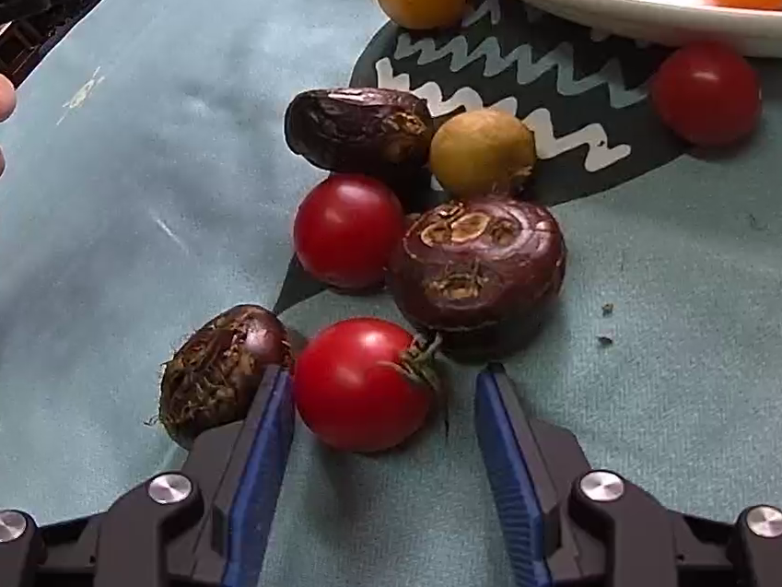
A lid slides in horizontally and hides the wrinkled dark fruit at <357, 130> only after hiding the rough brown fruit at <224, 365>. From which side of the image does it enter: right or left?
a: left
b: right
a
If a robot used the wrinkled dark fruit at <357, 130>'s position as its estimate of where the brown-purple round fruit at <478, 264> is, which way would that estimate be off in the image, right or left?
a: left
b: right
a
